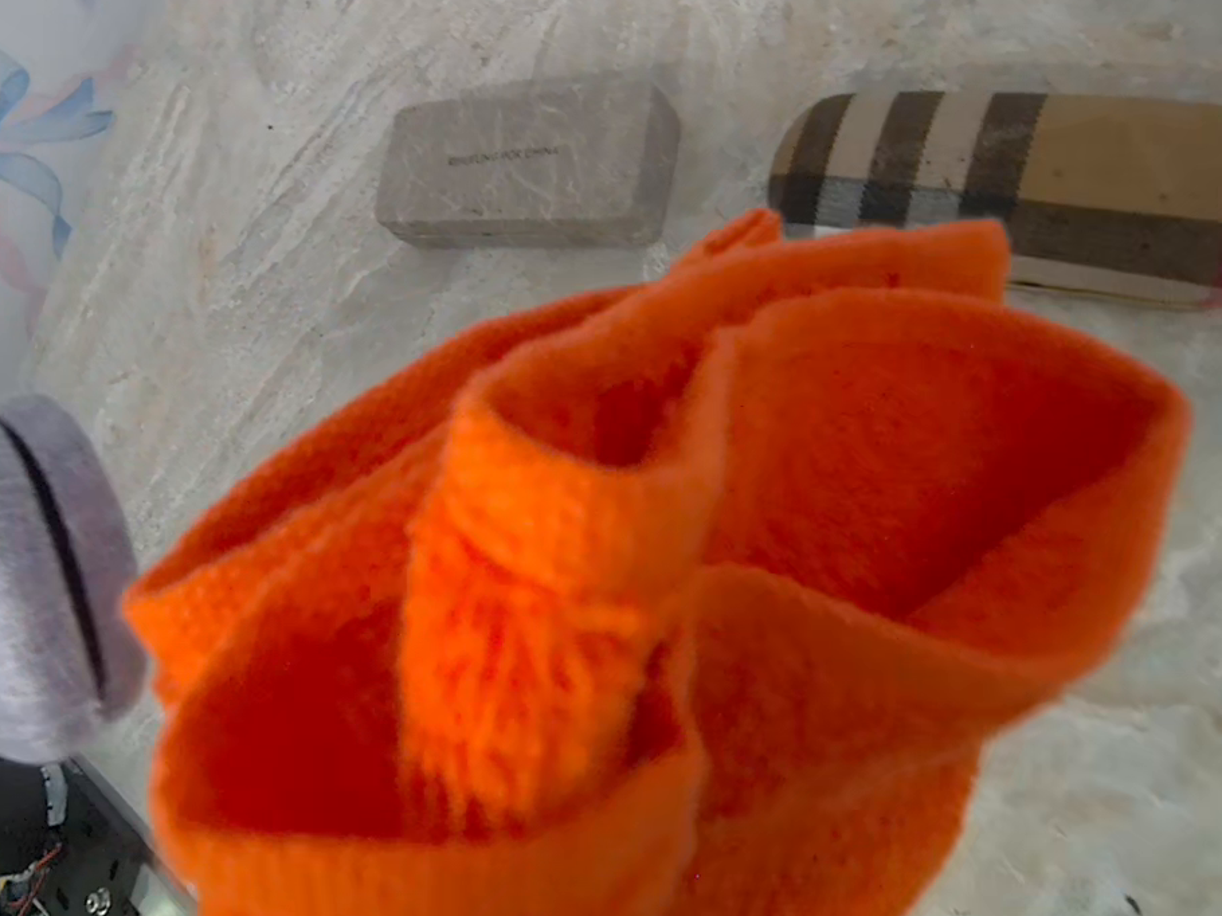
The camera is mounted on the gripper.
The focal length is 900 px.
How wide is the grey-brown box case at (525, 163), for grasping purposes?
7.7 cm or so.
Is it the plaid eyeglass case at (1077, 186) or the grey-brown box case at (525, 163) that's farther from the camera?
The grey-brown box case is more distant.
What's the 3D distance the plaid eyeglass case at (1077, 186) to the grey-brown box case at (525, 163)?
It comes to 23.1 cm.
